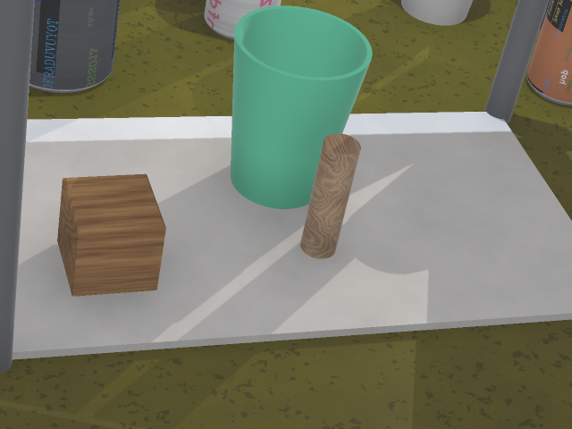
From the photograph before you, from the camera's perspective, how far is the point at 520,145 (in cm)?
92.2

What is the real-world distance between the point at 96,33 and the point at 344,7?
24.6 cm

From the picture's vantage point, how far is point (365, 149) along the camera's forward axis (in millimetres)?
886

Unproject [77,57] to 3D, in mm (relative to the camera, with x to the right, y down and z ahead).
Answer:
(-134, -100, 870)

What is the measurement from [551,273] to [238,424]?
0.237 meters

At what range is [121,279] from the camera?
0.730m

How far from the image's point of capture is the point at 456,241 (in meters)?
0.825

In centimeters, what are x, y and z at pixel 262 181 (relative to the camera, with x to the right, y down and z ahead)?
(-1.4, -1.9, 80.8)

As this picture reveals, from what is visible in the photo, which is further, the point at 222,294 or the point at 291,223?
the point at 291,223

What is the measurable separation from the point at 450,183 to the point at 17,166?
348mm

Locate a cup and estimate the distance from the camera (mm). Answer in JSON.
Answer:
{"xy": [290, 104], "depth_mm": 763}

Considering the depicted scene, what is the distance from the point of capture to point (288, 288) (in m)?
0.765

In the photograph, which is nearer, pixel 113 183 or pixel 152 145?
pixel 113 183

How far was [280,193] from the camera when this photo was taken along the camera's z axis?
81.2cm

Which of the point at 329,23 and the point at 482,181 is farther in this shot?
the point at 482,181

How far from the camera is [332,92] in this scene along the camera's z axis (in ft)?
2.499

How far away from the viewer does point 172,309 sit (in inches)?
28.93

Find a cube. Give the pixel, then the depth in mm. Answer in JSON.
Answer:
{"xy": [110, 234], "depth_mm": 708}

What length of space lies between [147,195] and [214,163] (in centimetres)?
11.9
